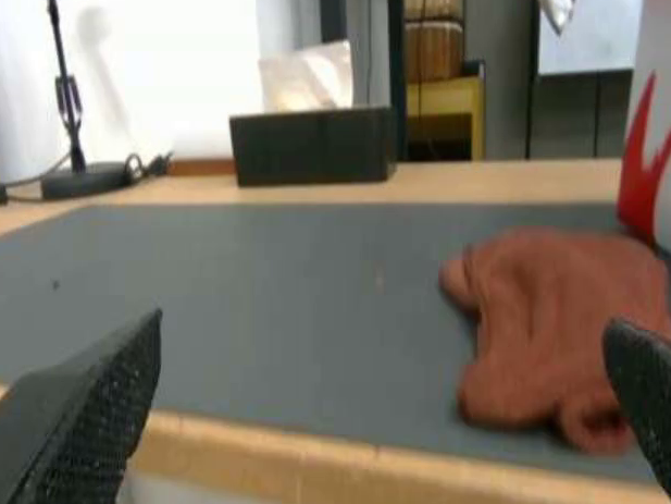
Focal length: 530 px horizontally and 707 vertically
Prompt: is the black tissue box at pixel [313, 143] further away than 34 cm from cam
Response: yes

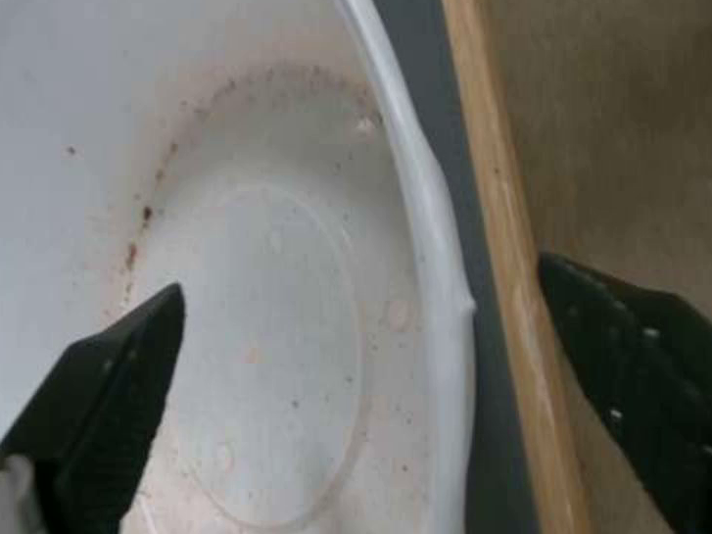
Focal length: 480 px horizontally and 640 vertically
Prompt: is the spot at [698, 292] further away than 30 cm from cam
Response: yes

